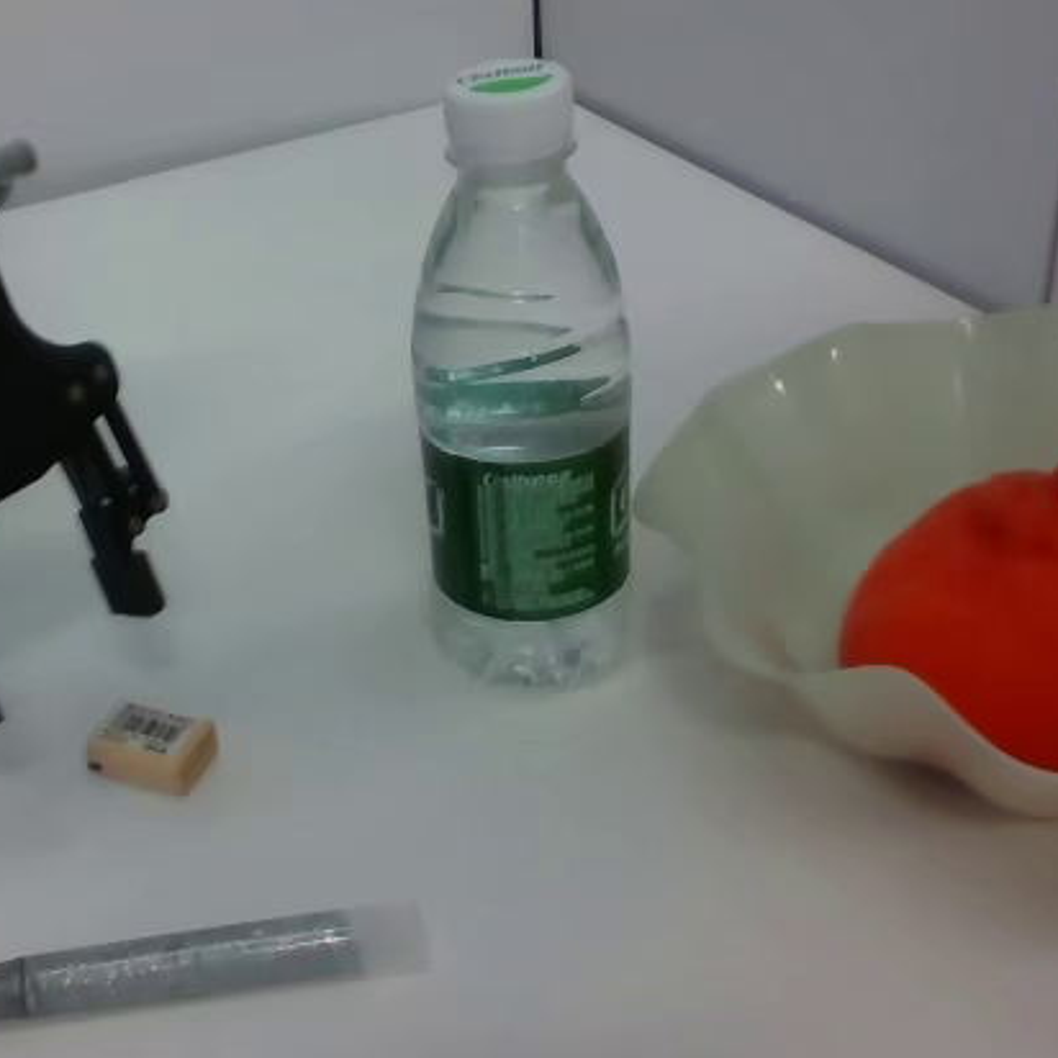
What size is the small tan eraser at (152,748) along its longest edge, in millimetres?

36 millimetres

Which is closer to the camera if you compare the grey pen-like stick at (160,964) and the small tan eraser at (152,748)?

the grey pen-like stick

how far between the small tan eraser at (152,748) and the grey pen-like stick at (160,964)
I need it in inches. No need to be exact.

3 inches

